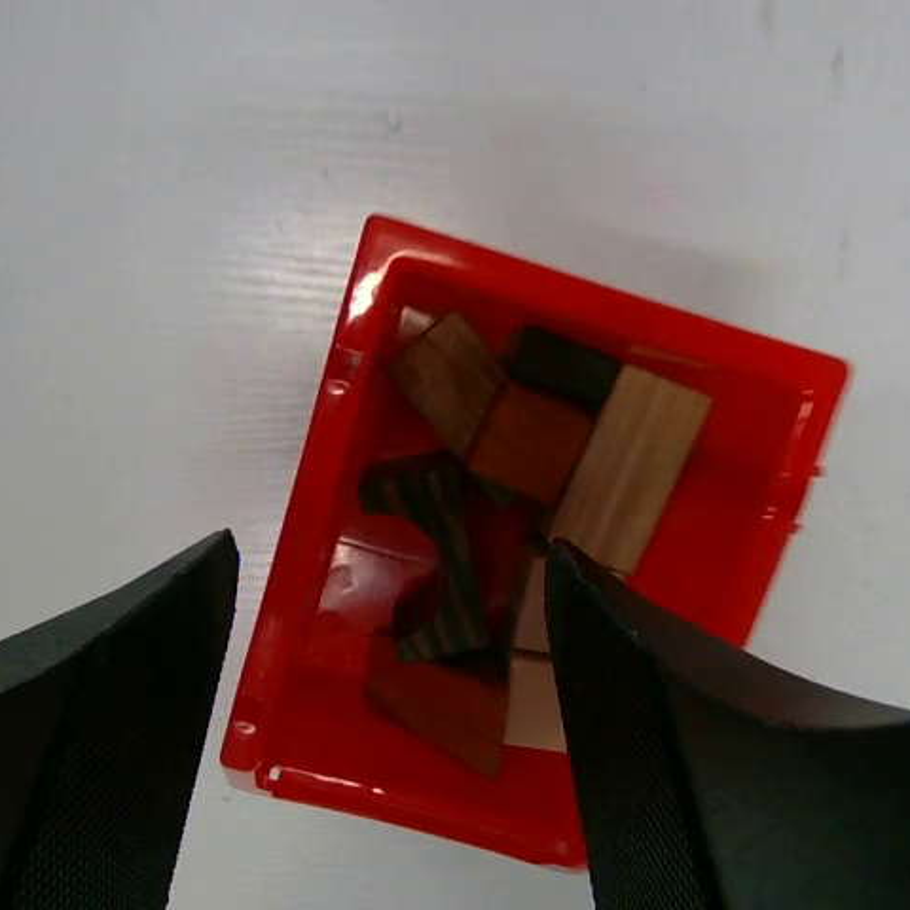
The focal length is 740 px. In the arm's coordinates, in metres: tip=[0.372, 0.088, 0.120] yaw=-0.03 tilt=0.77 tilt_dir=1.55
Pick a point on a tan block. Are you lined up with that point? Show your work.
Tan block: pixel (632, 467)
Where the gripper would land if lowered straight down: (399, 487)
Gap right in the image ≈ 0.071 m
Gap up in the image ≈ 0.008 m
Image right, in the arm's axes = (cos(yaw), sin(yaw)) = (cos(-0.03), sin(-0.03)) = (1.000, -0.030)
Image up, in the arm's axes = (-sin(yaw), cos(yaw)) = (0.030, 1.000)
Move = gap right · image right + gap up · image up = 0.071 · (1.000, -0.030) + 0.008 · (0.030, 1.000) = (0.071, 0.006) m
Goal = tip + move = (0.372, 0.088) + (0.071, 0.006) = (0.443, 0.094) m
Length of the move = √(0.071² + 0.006²) = 0.071 m
Lined up (within 0.02 m)? 0.071 ≥ 0.02, so no
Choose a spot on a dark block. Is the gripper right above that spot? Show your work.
Dark block: pixel (567, 361)
Where the gripper would land if lowered straight down: (399, 487)
Gap right in the image ≈ 0.050 m
Gap up in the image ≈ 0.040 m
Image right, in the arm's axes = (cos(yaw), sin(yaw)) = (cos(-0.03), sin(-0.03)) = (1.000, -0.030)
Image up, in the arm's axes = (-sin(yaw), cos(yaw)) = (0.030, 1.000)
Move = gap right · image right + gap up · image up = 0.050 · (1.000, -0.030) + 0.040 · (0.030, 1.000) = (0.051, 0.038) m
Goal = tip + move = (0.372, 0.088) + (0.051, 0.038) = (0.423, 0.126) m
Length of the move = √(0.051² + 0.038²) = 0.064 m
Lined up (within 0.02 m)? 0.064 ≥ 0.02, so no
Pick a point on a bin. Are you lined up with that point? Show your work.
Bin: pixel (296, 571)
Where the gripper would land if lowered straight down: (399, 487)
Gap right in the image ≈ -0.024 m
Gap up in the image ≈ -0.015 m
Image right, in the arm's axes = (cos(yaw), sin(yaw)) = (cos(-0.03), sin(-0.03)) = (1.000, -0.030)
Image up, in the arm's axes = (-sin(yaw), cos(yaw)) = (0.030, 1.000)
Move = gap right · image right + gap up · image up = -0.024 · (1.000, -0.030) + (-0.015) · (0.030, 1.000) = (-0.024, -0.014) m
Goal = tip + move = (0.372, 0.088) + (-0.024, -0.014) = (0.348, 0.074) m
Length of the move = √((-0.024)² + (-0.014)²) = 0.028 m
Lined up (within 0.02 m)? 0.028 ≥ 0.02, so no
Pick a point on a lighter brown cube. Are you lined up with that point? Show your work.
Lighter brown cube: pixel (444, 378)
Where the gripper would land if lowered straight down: (399, 487)
Gap right in the image ≈ 0.014 m
Gap up in the image ≈ 0.033 m
Image right, in the arm's axes = (cos(yaw), sin(yaw)) = (cos(-0.03), sin(-0.03)) = (1.000, -0.030)
Image up, in the arm's axes = (-sin(yaw), cos(yaw)) = (0.030, 1.000)
Move = gap right · image right + gap up · image up = 0.014 · (1.000, -0.030) + 0.033 · (0.030, 1.000) = (0.015, 0.033) m
Goal = tip + move = (0.372, 0.088) + (0.015, 0.033) = (0.387, 0.121) m
Length of the move = √(0.015² + 0.033²) = 0.036 m
Lined up (within 0.02 m)? 0.036 ≥ 0.02, so no
